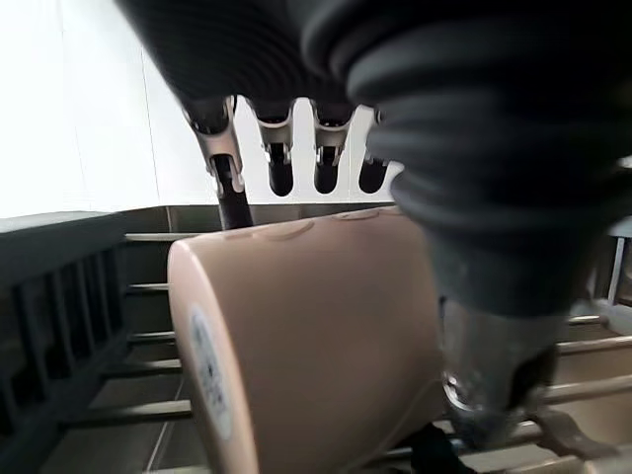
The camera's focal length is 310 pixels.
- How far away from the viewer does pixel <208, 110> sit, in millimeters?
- Close to 104 millimeters.
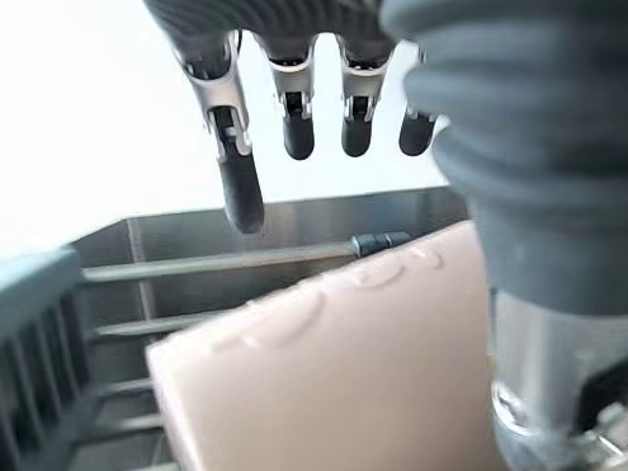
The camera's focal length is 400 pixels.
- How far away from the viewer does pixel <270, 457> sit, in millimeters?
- Close to 70 millimeters.
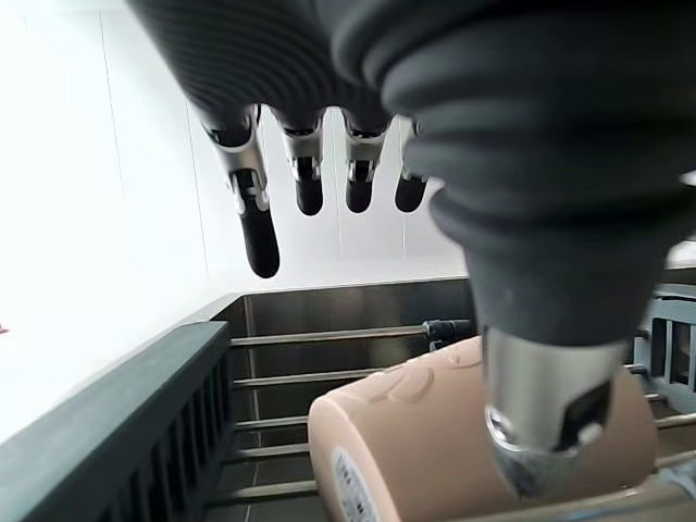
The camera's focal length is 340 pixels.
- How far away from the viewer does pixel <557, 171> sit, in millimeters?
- Close to 47 millimeters.
